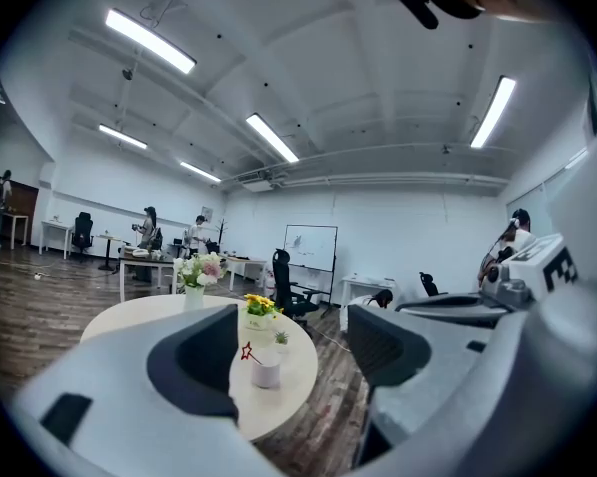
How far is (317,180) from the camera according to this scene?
3.21 metres

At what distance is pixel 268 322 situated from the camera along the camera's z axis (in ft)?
2.38

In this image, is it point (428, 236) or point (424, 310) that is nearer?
point (424, 310)

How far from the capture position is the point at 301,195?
155.55 inches

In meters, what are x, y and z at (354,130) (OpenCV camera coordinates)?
(1.171, -2.239, 2.596)

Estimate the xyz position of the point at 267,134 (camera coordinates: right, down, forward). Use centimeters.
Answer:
(-47.6, -158.9, 198.6)

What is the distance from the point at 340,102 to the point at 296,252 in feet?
9.98

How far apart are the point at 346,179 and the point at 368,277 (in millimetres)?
2058

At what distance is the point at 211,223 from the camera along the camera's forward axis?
16.349 ft

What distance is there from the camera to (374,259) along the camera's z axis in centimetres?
288.1

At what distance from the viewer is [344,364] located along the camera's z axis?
1323 mm

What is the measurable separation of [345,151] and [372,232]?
171.0cm

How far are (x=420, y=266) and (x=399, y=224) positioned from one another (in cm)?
93.7

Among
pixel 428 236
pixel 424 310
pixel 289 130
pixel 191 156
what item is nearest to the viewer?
pixel 424 310

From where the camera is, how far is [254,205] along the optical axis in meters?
4.73

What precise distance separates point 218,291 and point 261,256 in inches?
61.31

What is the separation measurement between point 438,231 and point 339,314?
2576 mm

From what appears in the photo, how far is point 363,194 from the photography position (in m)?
3.20

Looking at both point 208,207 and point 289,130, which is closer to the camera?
point 289,130

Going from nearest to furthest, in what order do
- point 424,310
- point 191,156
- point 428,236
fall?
point 424,310 < point 428,236 < point 191,156

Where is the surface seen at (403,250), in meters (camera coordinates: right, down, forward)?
(2.083, 0.256, 2.643)

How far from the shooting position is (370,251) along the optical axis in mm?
2945
